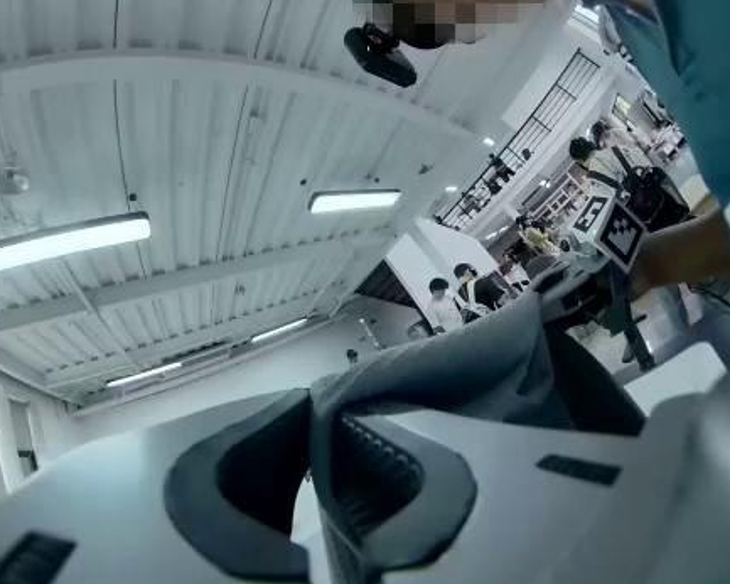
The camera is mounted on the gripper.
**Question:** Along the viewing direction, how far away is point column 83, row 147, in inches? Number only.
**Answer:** 26.3

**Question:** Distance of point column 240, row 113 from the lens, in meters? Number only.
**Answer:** 1.162

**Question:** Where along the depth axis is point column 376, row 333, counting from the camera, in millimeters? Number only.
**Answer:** 5427

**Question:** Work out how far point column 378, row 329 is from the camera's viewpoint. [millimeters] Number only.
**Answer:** 5479

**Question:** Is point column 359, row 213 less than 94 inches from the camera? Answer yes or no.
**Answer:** no

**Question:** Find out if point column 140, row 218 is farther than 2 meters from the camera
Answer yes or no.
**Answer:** no

